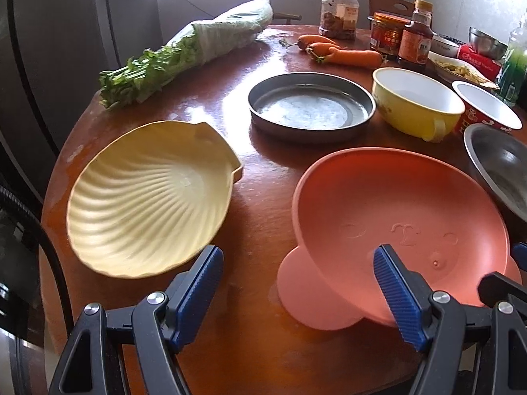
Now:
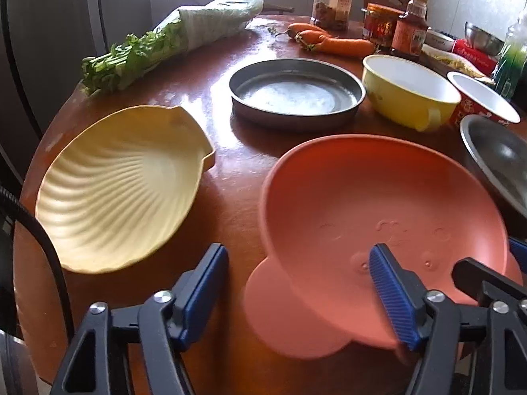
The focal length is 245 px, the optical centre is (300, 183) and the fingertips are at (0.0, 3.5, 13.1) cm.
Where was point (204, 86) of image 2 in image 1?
[221, 99]
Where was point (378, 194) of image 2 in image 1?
[389, 201]
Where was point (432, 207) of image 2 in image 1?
[438, 212]
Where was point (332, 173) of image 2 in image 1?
[347, 183]
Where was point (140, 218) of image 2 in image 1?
[172, 227]
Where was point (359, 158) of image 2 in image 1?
[371, 169]
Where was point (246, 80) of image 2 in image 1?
[262, 94]
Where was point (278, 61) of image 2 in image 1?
[292, 75]
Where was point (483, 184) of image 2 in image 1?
[486, 190]
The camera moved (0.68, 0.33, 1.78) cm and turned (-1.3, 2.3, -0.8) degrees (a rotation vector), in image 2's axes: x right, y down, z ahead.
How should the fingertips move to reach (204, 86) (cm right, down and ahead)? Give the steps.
Same point in image 1: (221, 99)
Lens distortion: too large to triangulate
Estimated depth ≈ 25.6 cm
Right of the camera ≈ -11.3 cm
Down from the camera ≈ -11.4 cm
From the fingertips = (right, down, depth) - fingertips = (-11.3, -11.4, 25.6) - (0.0, 3.5, 13.1) = (-11.3, -14.9, 12.5) cm
If I closed now, would that point be between the fingertips? no
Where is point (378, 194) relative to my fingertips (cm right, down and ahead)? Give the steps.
Same point in image 1: (389, 201)
Lens distortion: small
Without the rotation = (389, 201) rotated by (1.3, -2.3, 0.8) degrees = (378, 196)
Shift in y = 196 - 194 = 2 px, too small to triangulate
Estimated depth ≈ 15.8 cm
Right of the camera ≈ 5.2 cm
Down from the camera ≈ 0.8 cm
From the fingertips = (right, down, depth) - fingertips = (5.2, 0.8, 15.8) - (0.0, 3.5, 13.1) = (5.2, -2.7, 2.7) cm
If I closed now, would that point be between the fingertips? no
